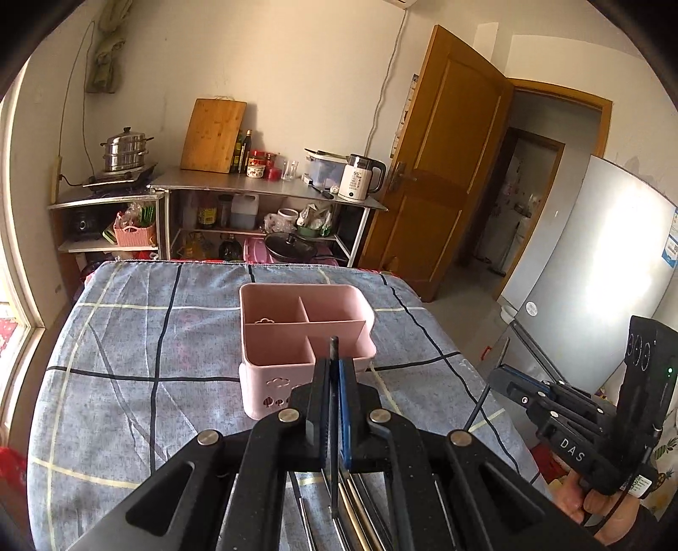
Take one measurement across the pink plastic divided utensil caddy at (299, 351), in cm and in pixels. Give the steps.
True size ≈ 15.2 cm
Endpoints: (242, 351), (376, 352)
Apparent size = √((376 - 242)² + (352 - 351)²) = 134 px
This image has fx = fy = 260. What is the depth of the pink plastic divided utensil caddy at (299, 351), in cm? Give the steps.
Depth = focal length · true size / apparent size = 260 · 15.2 / 134 = 29.5 cm
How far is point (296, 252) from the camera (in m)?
1.361
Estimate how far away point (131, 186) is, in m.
0.837
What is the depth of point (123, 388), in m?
0.247
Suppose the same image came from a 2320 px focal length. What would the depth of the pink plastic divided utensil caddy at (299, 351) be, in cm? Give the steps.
Depth = focal length · true size / apparent size = 2320 · 15.2 / 134 = 263.2 cm
